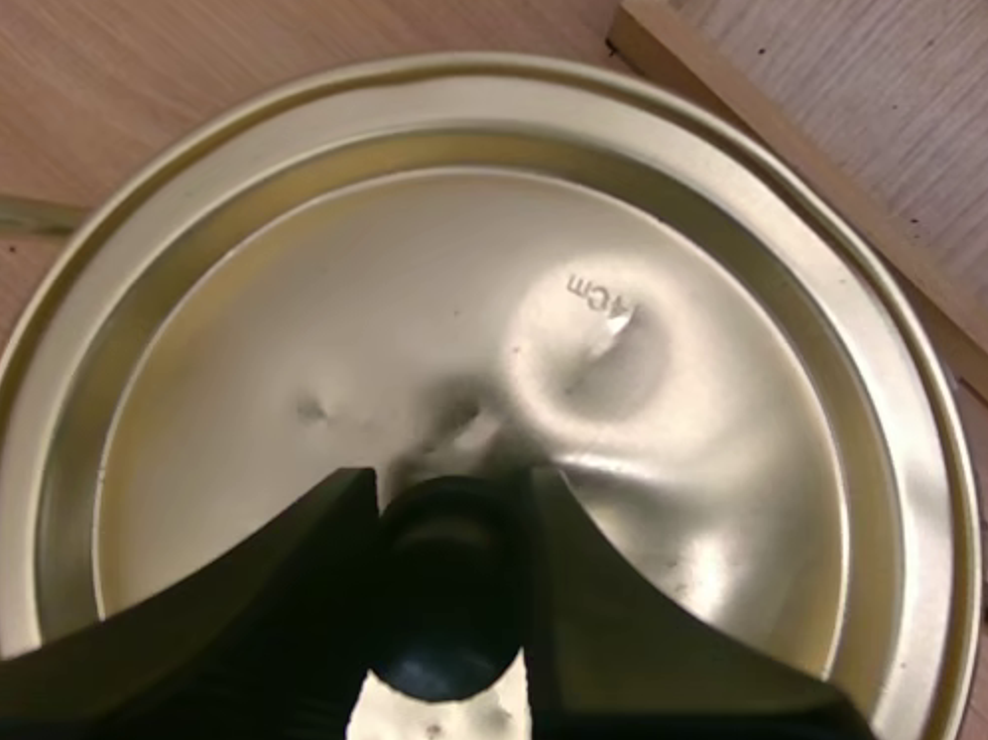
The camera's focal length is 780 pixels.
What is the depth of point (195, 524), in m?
0.139
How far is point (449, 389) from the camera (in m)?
0.136
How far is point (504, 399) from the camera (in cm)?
13.6
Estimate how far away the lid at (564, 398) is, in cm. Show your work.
Real span ~ 16.0 cm
Edge pixels: (19, 331), (960, 447)
Span in pixels = sqrt((960 - 19)**2 + (447 - 331)**2) = 948 px
Depth = focal length * real span / span in pixels = 780 * 16.0 / 948 = 13.2 cm
